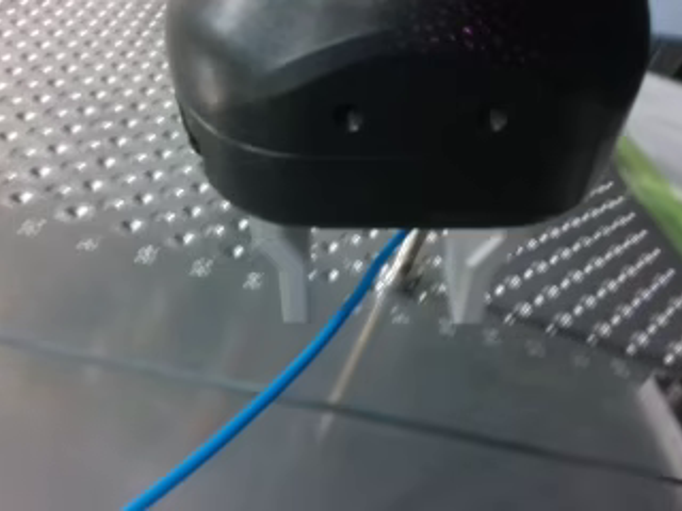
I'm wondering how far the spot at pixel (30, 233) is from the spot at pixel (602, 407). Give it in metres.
0.221 metres or so.
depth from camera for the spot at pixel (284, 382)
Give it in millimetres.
Close to 201 millimetres.
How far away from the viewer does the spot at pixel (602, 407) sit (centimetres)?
It's 25.0 centimetres away.
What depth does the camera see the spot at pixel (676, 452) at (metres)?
Estimated at 0.241 metres.
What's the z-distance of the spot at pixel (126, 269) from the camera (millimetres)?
Close to 227 millimetres.
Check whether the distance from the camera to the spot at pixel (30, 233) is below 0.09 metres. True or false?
false
